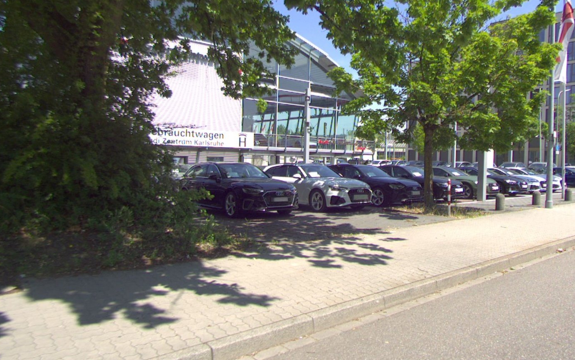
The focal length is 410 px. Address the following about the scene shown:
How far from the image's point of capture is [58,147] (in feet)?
18.3

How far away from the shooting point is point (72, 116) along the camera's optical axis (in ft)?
18.5

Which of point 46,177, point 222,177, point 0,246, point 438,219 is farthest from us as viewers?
point 222,177

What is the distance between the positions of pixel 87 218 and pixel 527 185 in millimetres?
18537

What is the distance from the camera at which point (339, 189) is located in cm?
1139

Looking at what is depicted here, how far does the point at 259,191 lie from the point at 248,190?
0.94 ft

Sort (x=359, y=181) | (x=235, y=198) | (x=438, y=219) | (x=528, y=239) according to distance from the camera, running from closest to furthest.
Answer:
1. (x=528, y=239)
2. (x=438, y=219)
3. (x=235, y=198)
4. (x=359, y=181)

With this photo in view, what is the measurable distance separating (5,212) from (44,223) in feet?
1.81

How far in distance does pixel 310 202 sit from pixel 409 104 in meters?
4.93

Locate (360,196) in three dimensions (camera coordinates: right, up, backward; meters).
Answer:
(2.06, -0.45, -11.60)

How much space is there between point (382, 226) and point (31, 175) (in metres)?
6.14

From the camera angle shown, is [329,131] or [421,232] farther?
[329,131]

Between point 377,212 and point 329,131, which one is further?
point 329,131

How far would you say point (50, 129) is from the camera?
5578 millimetres

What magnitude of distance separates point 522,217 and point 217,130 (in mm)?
19304

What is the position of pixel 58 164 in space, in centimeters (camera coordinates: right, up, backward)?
(-305, 20, -575)

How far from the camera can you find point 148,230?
590 cm

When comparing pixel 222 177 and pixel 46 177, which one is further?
pixel 222 177

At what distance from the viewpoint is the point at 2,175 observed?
5068mm

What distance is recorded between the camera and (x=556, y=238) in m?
7.61

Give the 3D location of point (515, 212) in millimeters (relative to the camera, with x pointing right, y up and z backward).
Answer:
(6323, -863, -11189)

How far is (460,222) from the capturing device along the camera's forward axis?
30.2ft

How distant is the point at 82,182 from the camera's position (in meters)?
5.48
